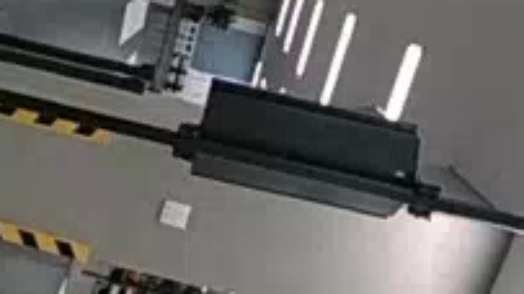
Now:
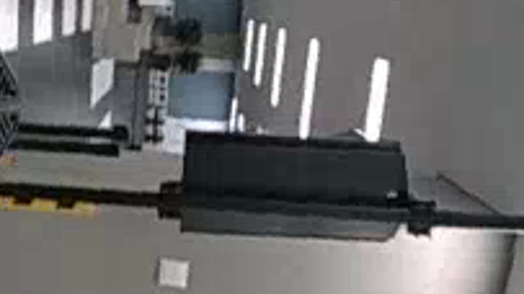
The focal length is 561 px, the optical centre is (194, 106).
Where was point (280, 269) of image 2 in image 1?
[277, 228]
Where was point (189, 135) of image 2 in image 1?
[215, 83]
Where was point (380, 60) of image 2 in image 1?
[414, 47]
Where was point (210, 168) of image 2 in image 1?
[230, 119]
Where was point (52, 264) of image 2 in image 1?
[63, 185]
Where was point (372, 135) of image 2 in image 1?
[392, 115]
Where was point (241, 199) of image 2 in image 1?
[254, 152]
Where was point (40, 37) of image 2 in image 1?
out of view
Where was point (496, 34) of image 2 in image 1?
out of view
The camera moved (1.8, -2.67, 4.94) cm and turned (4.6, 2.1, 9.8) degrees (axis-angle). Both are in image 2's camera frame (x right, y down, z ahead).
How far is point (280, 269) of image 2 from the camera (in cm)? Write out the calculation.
Match in image 1: (277, 228)
Lens distortion: small
Without the rotation = (277, 228) rotated by (-4.6, -2.1, -9.8) degrees = (281, 261)
Parallax in y = 261 - 269 = -8 px, too small to triangulate
Estimated depth: about 252.2 cm
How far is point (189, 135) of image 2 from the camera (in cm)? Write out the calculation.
Match in image 1: (215, 83)
Lens distortion: small
Without the rotation = (215, 83) rotated by (-4.6, -2.1, -9.8) degrees = (194, 126)
Parallax in y = 126 - 135 = -9 px, too small to triangulate
Estimated depth: about 175.2 cm
